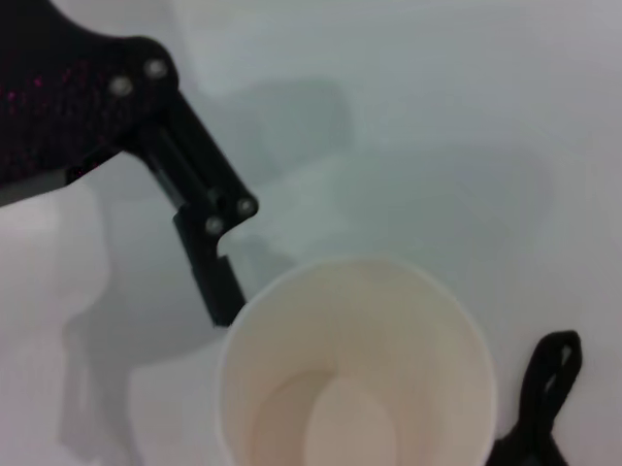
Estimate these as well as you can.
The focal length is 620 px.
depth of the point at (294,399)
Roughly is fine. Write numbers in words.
twenty-five centimetres
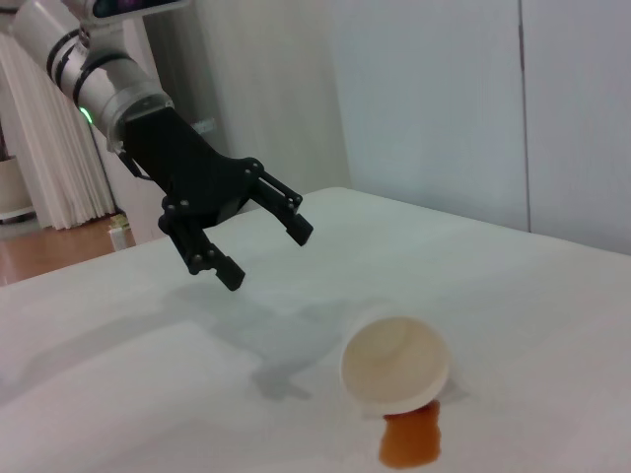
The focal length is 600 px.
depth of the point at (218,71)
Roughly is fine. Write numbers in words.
one hundred seventy-one centimetres
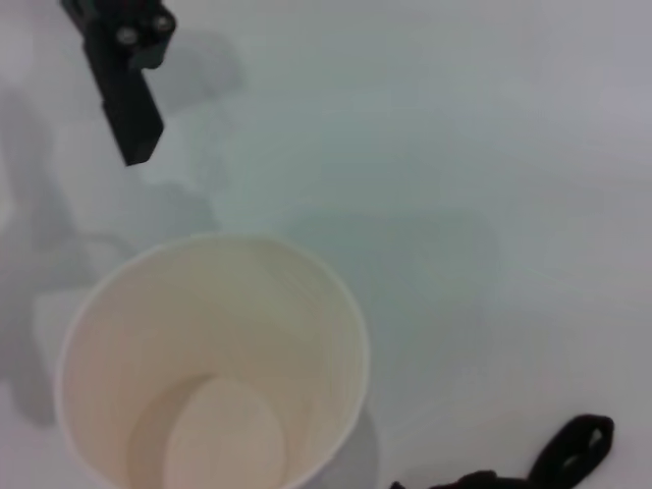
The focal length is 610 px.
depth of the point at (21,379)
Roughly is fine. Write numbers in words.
twenty-three centimetres
